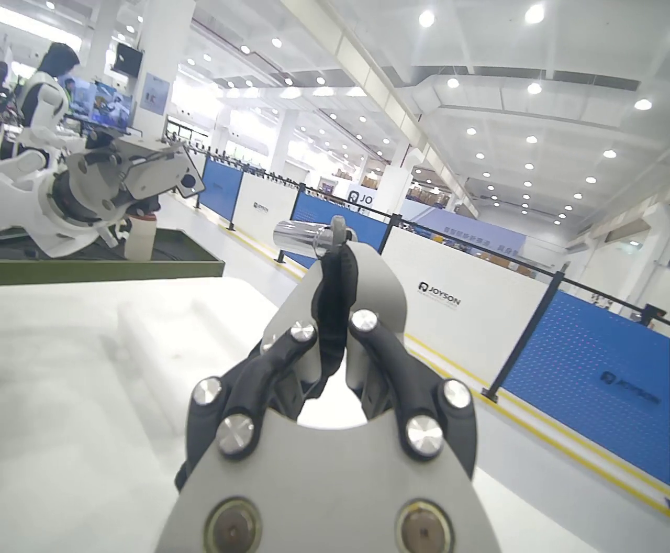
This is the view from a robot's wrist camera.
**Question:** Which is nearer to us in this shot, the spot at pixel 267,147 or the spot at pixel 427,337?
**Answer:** The spot at pixel 427,337

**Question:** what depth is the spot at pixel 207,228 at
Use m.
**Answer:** 3.96 m

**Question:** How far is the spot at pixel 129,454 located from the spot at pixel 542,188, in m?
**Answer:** 9.32 m

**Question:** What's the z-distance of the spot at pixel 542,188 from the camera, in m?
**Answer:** 6.82 m

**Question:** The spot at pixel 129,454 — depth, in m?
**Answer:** 0.26 m

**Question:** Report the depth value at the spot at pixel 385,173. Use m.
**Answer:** 8.00 m

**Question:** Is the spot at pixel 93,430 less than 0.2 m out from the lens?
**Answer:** Nope

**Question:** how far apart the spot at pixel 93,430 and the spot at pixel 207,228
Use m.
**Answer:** 4.16 m

